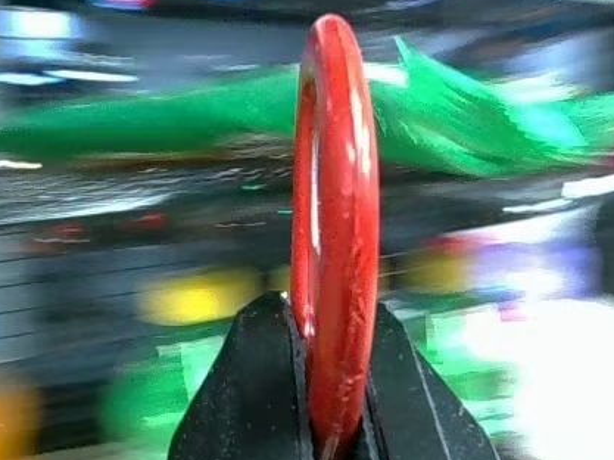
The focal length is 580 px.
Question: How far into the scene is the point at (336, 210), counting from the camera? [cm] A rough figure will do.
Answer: 6

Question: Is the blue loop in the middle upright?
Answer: The upright loop in the middle is red, not blue.

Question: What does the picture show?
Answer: A shiny red loop stands upright between dark gripper fingers, in front of a heavily blurred background with green, yellow and bright white patches.

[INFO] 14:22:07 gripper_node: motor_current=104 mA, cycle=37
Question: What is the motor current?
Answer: 104 mA

